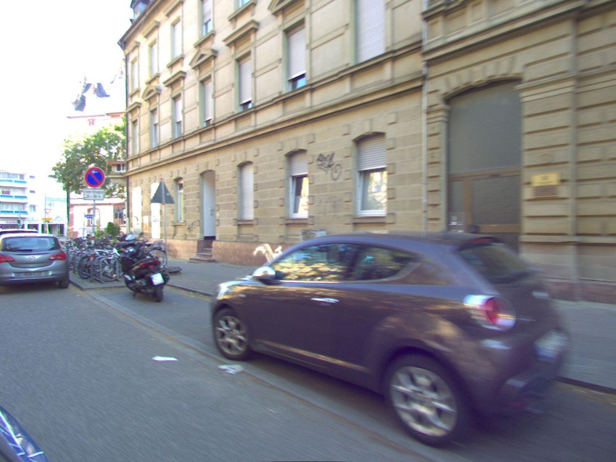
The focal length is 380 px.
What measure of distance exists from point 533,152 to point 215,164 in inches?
458

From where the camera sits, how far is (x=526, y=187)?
7080 millimetres

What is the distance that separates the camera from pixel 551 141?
655cm

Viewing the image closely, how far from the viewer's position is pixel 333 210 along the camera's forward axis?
10700 millimetres

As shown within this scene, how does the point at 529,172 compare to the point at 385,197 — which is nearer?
the point at 529,172

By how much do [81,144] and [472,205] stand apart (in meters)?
40.4

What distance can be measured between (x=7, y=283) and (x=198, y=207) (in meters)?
8.02

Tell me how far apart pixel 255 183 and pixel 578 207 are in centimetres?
952

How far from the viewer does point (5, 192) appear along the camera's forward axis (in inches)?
2803

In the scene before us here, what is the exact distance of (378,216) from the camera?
9.86m

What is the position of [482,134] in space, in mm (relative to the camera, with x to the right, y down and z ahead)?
(3503, -1892, 7693)

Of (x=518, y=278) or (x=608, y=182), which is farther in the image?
(x=608, y=182)

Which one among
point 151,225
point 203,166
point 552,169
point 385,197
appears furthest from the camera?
point 151,225

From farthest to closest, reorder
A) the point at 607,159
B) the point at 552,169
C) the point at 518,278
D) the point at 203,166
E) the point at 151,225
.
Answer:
the point at 151,225 → the point at 203,166 → the point at 552,169 → the point at 607,159 → the point at 518,278

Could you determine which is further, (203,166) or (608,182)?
(203,166)

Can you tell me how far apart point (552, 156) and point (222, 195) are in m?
11.4

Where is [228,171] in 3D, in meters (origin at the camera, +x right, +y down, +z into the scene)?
(-3.04, -2.22, 14.67)

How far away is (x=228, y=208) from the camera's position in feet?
48.4

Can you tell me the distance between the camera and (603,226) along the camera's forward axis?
6164mm

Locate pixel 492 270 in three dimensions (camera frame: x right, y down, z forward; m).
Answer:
(1.28, 0.26, 2.66)

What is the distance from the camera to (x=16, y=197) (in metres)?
71.4

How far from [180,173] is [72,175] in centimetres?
2591

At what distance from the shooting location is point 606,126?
20.1 feet
